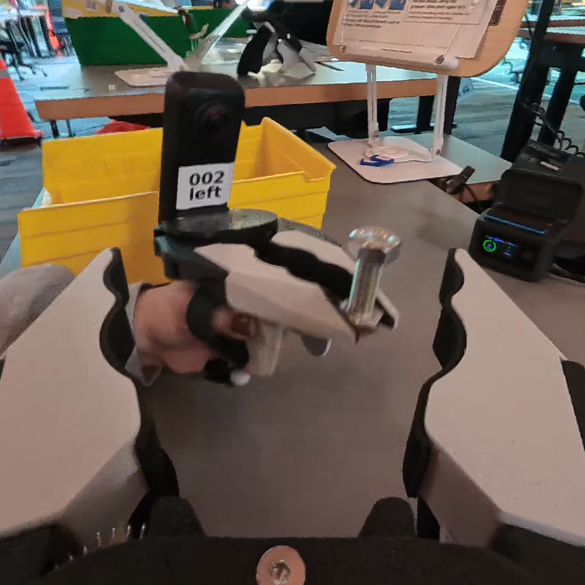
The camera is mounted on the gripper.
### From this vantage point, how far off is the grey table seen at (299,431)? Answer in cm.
28.6

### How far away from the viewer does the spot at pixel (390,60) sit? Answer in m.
0.625

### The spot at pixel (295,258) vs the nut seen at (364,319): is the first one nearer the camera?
no

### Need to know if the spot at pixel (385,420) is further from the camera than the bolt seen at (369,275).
yes

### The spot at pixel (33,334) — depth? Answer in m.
0.092

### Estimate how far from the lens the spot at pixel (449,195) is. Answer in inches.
23.7

